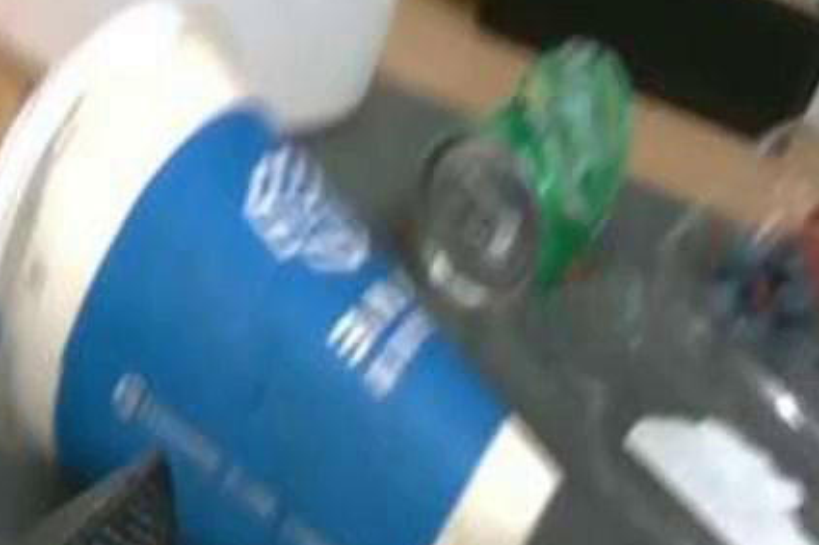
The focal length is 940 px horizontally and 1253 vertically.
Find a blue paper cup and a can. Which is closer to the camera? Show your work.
Blue paper cup: pixel (182, 297), depth ≈ 18.8 cm
Can: pixel (515, 197), depth ≈ 33.6 cm
Comparison: 18.8 < 33.6
Closer to the camera: blue paper cup
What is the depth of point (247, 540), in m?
0.196
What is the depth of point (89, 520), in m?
0.097
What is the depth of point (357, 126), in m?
0.450
